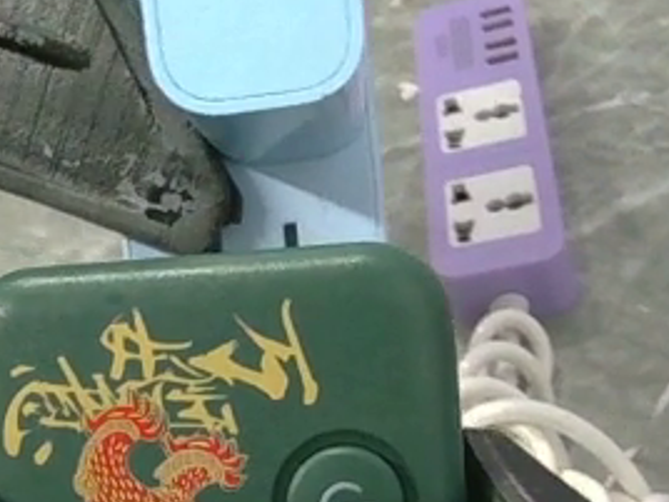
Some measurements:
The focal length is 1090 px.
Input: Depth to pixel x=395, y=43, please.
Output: 21.2 inches
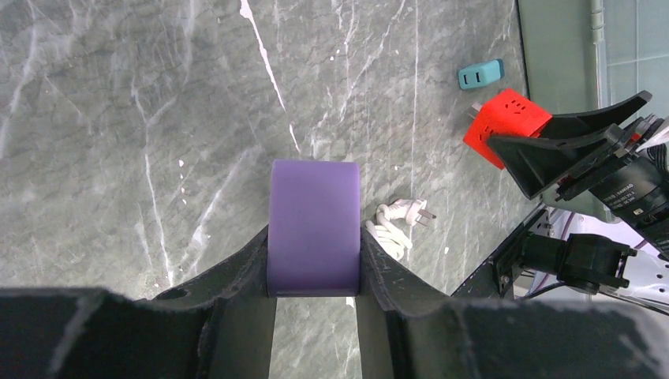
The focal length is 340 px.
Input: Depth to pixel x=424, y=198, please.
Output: 17.3 inches
